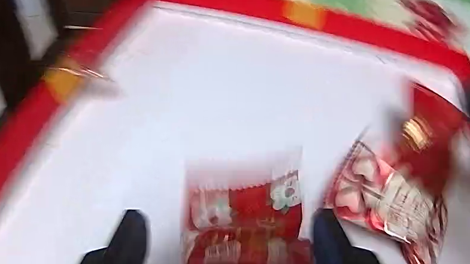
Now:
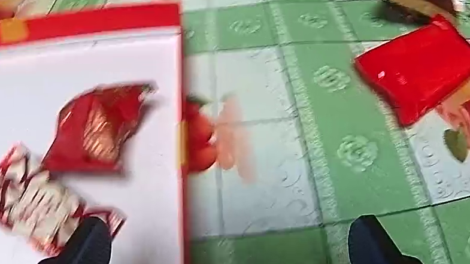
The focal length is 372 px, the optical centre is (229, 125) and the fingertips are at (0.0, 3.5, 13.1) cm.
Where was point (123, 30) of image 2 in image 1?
[418, 59]
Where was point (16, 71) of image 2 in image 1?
[291, 53]
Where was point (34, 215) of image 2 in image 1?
[403, 213]
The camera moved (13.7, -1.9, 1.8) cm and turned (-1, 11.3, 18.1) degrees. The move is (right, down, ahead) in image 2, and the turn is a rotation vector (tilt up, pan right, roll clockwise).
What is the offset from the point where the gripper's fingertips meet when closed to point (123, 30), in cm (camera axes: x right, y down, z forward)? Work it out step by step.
In image 1: (418, 59)
Lens distortion: too large to triangulate
Depth by eye ≈ 25.2 cm
Right of the camera ≈ -7.6 cm
Down from the camera ≈ -6.7 cm
From the fingertips = (right, down, depth) − fingertips = (-7.6, -6.7, 25.2) − (0.0, 3.5, 13.1) = (-7.6, -10.2, 12.1) cm
Would the fingertips close on that exact spot? no
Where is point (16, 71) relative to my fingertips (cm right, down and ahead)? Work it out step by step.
In image 1: (291, 53)
Lens distortion: too large to triangulate
Depth by eye ≈ 23.5 cm
Right of the camera ≈ -15.4 cm
Down from the camera ≈ -3.9 cm
From the fingertips = (right, down, depth) − fingertips = (-15.4, -3.9, 23.5) − (0.0, 3.5, 13.1) = (-15.4, -7.4, 10.4) cm
Would the fingertips close on that exact spot? no
